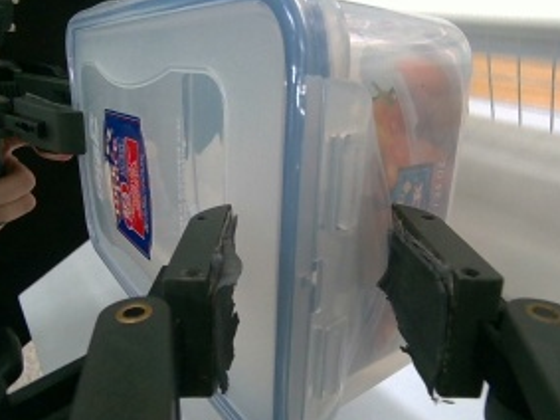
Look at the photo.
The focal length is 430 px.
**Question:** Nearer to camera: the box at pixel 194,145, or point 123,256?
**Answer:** The box at pixel 194,145.

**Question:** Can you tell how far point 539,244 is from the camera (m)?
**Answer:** 0.293 m.

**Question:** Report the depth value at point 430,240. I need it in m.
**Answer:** 0.084 m.

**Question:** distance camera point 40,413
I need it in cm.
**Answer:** 6.0 cm.

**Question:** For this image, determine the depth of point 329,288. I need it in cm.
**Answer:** 9.6 cm.

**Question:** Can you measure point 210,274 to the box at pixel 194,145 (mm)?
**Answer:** 82 mm.

